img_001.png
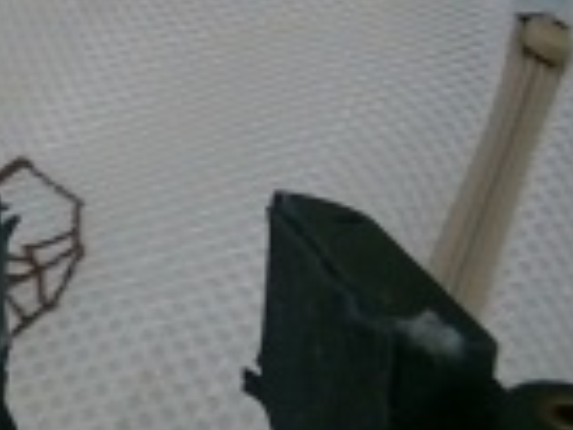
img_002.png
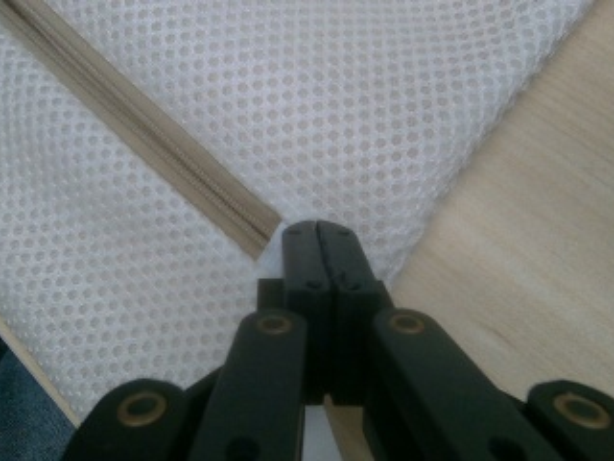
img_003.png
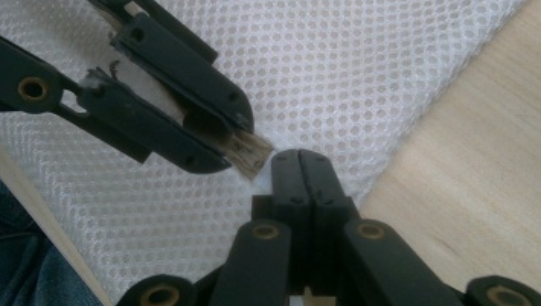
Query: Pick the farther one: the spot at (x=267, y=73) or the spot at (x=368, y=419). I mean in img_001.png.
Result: spot at (x=267, y=73)
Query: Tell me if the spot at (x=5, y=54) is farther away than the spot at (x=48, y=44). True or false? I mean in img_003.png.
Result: False.
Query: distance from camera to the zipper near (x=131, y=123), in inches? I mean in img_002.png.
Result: 4.9
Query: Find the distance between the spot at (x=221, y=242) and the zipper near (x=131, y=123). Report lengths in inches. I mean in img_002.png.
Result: 2.3
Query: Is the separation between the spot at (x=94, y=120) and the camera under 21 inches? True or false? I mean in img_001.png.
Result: True.
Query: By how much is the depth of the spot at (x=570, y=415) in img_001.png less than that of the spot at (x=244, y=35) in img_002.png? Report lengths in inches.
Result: 2.0
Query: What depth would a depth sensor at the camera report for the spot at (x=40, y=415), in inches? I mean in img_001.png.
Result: 6.7
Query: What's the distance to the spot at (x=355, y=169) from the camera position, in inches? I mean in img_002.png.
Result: 3.7
